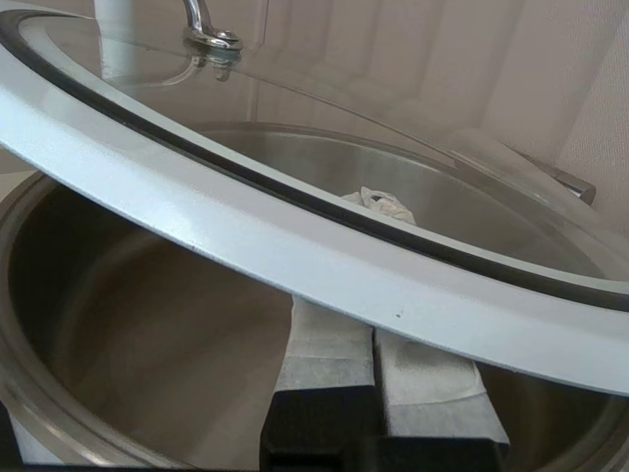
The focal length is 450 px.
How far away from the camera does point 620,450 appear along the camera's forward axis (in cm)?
13.6

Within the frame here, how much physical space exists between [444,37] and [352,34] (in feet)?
0.40

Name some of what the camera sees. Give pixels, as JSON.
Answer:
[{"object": "tilted lid", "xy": [310, 246]}]

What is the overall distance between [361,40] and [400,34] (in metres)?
0.05

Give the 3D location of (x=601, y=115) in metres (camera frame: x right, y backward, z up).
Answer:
(0.213, -0.325, 0.089)

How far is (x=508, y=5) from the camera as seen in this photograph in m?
0.36

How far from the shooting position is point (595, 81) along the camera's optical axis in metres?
0.32

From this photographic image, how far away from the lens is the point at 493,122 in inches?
15.28

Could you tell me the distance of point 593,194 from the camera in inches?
12.80

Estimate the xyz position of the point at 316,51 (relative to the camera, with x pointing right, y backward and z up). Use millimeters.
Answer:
(2, -543, 223)

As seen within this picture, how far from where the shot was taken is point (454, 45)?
40.5 centimetres

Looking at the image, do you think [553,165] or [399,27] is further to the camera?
[399,27]

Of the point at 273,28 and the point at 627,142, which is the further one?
the point at 273,28

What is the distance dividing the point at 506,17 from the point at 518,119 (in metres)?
0.08

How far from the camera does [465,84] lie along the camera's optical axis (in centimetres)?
40.3

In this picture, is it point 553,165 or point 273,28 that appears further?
point 273,28

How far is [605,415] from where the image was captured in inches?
5.87

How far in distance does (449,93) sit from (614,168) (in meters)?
0.16
